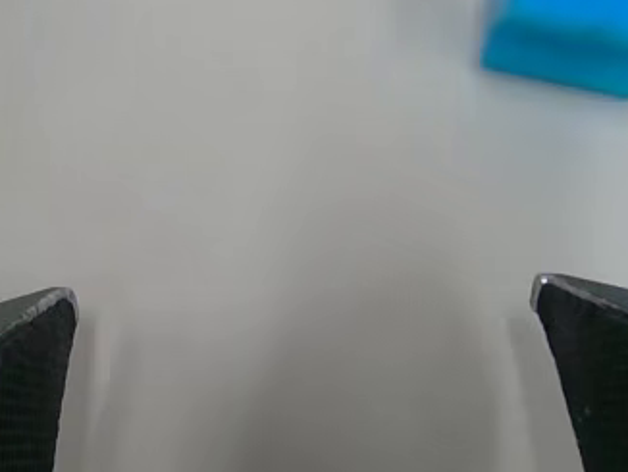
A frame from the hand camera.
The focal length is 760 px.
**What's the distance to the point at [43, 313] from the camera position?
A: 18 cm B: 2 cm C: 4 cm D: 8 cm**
D

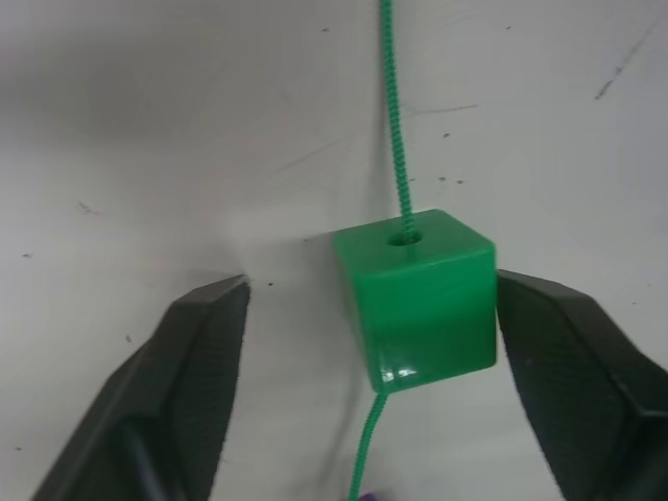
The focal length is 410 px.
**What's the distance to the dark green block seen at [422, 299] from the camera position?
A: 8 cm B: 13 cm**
A

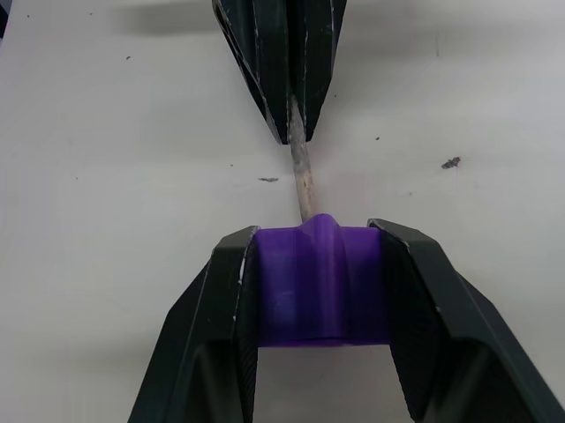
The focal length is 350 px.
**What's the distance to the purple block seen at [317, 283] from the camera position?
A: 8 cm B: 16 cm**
A

